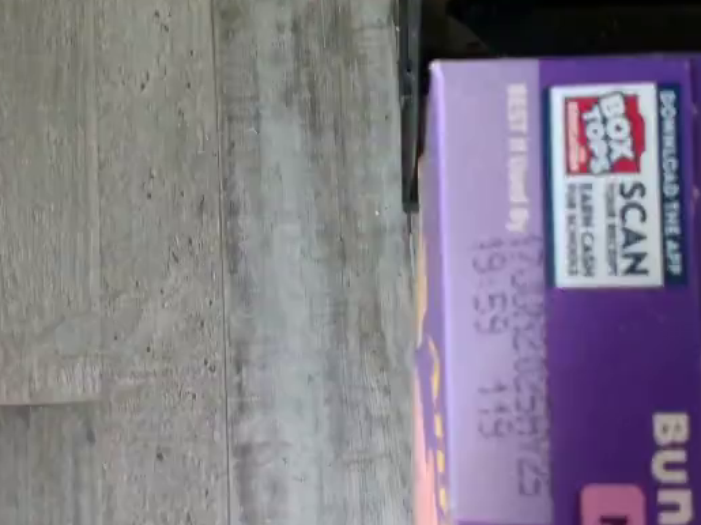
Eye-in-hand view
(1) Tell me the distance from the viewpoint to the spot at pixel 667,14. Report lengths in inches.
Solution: 9.8 in
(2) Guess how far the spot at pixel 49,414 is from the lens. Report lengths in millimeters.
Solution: 375 mm
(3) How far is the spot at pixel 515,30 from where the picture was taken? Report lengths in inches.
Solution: 10.0 in
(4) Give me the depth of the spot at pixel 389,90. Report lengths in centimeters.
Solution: 38.5 cm
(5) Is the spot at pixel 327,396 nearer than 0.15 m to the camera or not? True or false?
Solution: False
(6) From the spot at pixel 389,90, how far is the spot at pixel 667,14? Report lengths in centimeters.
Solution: 15.6 cm
